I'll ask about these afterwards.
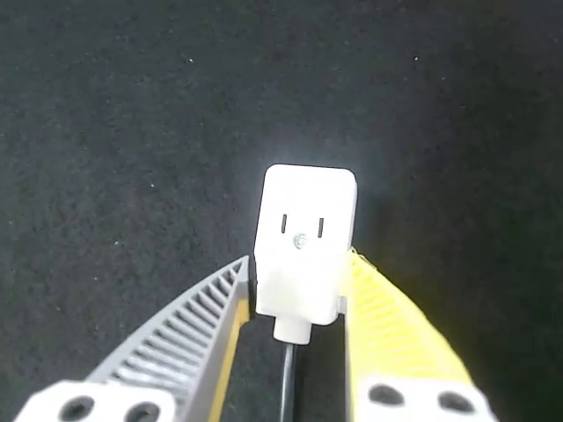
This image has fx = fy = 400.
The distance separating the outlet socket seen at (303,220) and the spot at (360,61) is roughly 8 centimeters.
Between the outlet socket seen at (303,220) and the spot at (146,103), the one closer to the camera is the outlet socket seen at (303,220).
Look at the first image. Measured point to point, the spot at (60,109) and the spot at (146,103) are 4 centimeters apart.
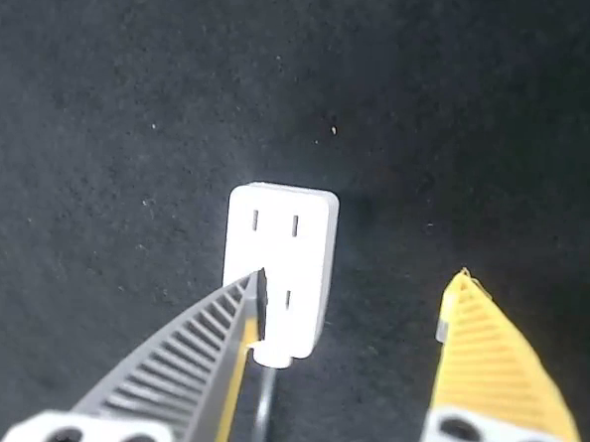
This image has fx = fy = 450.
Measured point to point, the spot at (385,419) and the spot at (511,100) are 11 centimeters apart.
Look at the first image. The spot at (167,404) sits 7 centimeters from the camera.
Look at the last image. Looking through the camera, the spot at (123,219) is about 17 centimeters away.
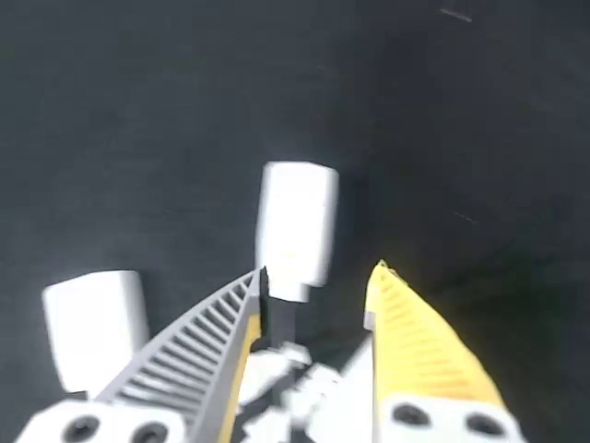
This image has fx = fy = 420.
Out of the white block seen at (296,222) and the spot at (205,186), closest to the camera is the white block seen at (296,222).
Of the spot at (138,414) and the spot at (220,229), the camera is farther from the spot at (220,229).
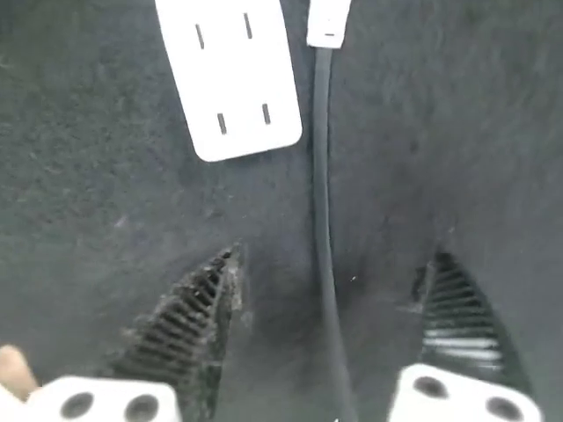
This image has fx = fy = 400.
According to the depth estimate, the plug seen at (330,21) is 12 centimeters from the camera.
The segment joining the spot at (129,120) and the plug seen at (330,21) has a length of 7 centimeters.
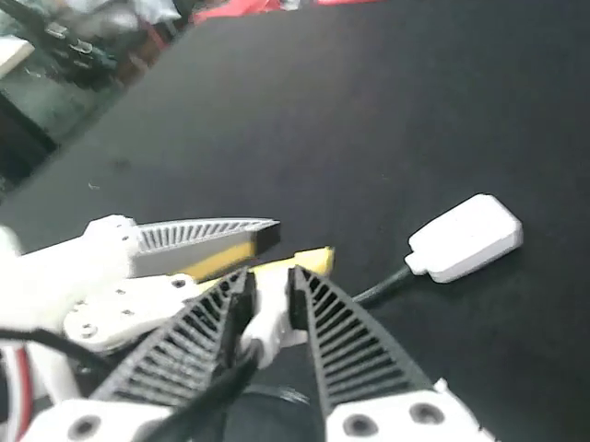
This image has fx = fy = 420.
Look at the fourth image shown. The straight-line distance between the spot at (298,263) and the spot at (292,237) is 1 centimeter.
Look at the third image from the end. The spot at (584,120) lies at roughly 19 centimeters from the camera.
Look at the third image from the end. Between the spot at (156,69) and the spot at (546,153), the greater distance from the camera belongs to the spot at (156,69).
